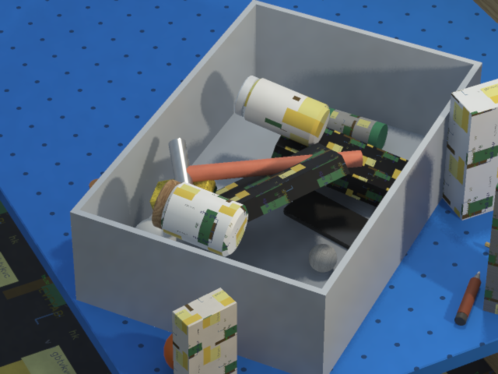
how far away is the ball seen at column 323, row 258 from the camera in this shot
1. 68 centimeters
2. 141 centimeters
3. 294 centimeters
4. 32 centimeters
3
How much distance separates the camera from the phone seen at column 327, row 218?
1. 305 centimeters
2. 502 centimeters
1
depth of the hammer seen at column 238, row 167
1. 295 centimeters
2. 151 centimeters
1
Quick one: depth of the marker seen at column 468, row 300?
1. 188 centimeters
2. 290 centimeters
2
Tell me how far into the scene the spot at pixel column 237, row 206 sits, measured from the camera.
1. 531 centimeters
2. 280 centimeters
2
